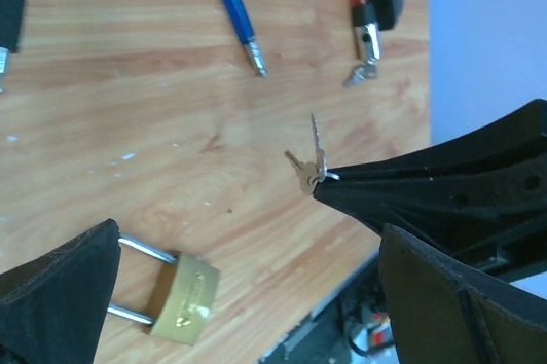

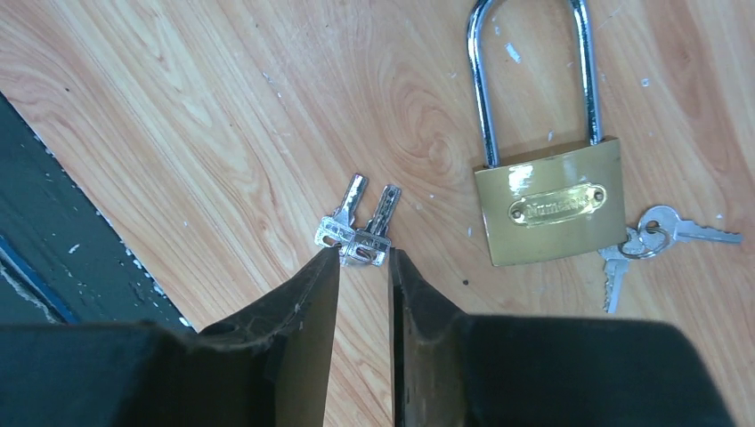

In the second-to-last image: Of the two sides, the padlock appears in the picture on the left.
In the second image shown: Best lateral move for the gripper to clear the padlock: left.
